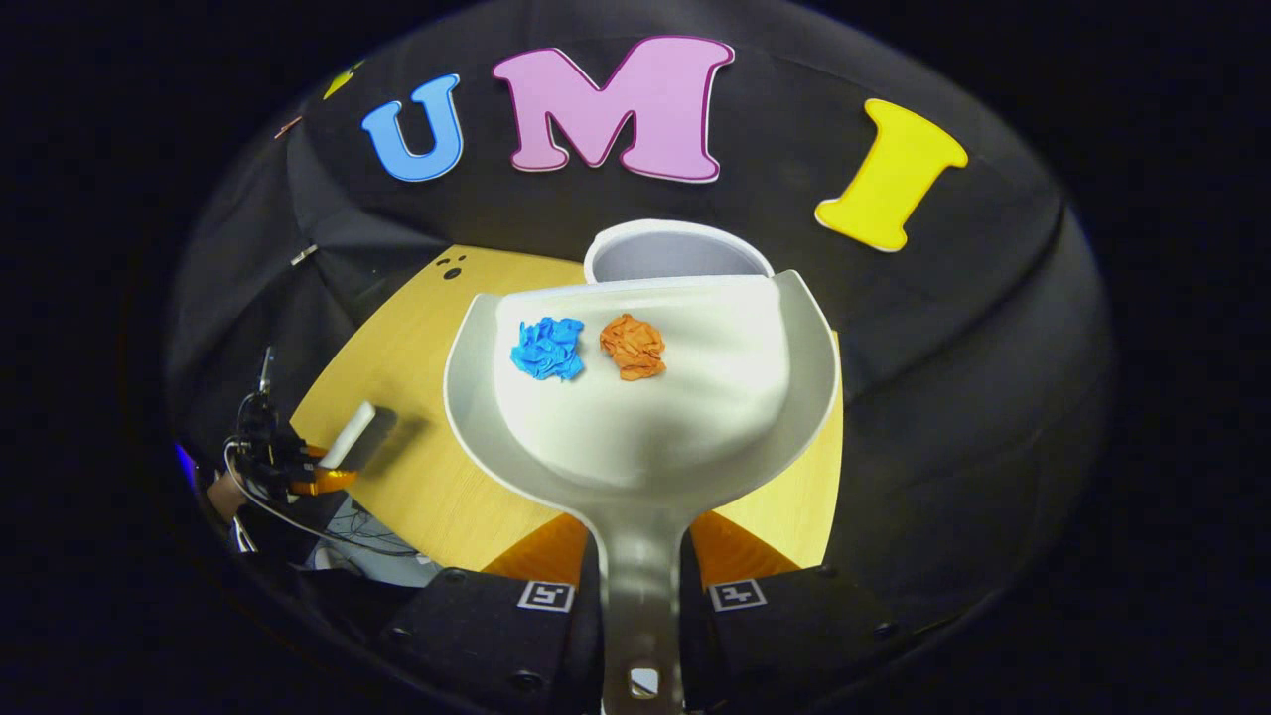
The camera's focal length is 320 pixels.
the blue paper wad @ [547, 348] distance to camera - 16.4 centimetres
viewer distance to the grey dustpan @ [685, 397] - 15.4 centimetres
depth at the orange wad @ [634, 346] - 16.0 centimetres
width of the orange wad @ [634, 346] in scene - 2.9 centimetres
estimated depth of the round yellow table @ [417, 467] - 29.1 centimetres
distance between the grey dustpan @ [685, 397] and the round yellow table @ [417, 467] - 33.6 centimetres
